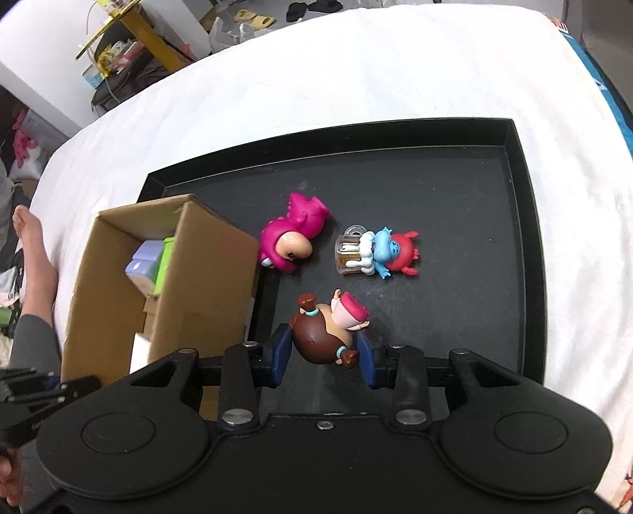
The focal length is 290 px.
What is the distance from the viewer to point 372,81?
1.011 feet

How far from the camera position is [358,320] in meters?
0.134

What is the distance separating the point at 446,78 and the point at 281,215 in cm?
24.9

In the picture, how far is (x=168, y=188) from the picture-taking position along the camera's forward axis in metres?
0.359

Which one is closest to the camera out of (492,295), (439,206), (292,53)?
(492,295)

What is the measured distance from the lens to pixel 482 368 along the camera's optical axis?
0.079 m

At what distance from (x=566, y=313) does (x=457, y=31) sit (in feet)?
1.296

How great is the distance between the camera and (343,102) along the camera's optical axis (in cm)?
30.9

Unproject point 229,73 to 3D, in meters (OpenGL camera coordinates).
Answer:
(-0.176, 0.348, -0.440)

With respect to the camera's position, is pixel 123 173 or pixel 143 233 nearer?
pixel 143 233

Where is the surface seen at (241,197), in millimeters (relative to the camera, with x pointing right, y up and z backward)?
(-89, 69, -297)

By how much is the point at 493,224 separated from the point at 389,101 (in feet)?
0.596

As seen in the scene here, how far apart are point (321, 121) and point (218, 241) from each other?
200 mm

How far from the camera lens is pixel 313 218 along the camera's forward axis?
22.7 cm

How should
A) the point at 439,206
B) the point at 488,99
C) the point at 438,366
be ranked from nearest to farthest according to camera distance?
the point at 438,366, the point at 439,206, the point at 488,99

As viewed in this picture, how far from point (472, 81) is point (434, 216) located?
0.632 feet

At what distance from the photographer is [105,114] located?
27.37 inches

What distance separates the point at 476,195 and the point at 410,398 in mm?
201

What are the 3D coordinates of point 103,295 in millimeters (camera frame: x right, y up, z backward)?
(-226, -33, -235)

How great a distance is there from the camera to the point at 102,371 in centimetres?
22.7

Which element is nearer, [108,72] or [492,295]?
[492,295]

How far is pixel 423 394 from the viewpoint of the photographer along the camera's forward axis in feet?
0.218

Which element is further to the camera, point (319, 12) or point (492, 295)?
point (319, 12)
